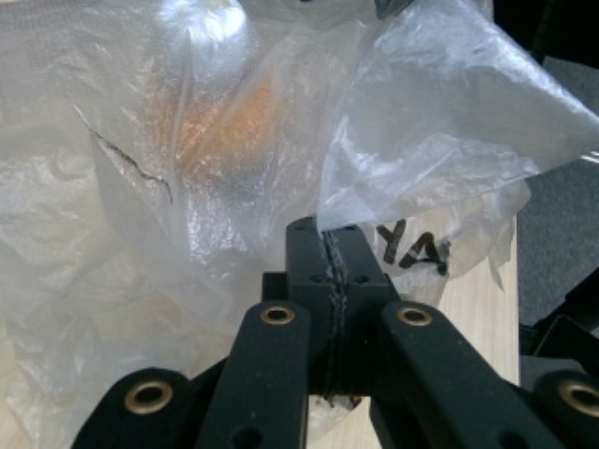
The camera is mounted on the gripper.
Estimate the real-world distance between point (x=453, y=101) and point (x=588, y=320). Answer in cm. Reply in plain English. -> I get 47.7 cm.
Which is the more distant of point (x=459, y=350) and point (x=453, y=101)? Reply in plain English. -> Looks like point (x=453, y=101).
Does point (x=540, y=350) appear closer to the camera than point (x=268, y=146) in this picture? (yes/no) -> no
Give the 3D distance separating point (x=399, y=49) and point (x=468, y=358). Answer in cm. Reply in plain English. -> Best guess: 9.7 cm.
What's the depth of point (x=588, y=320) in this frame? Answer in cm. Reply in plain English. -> 47.7 cm, roughly.
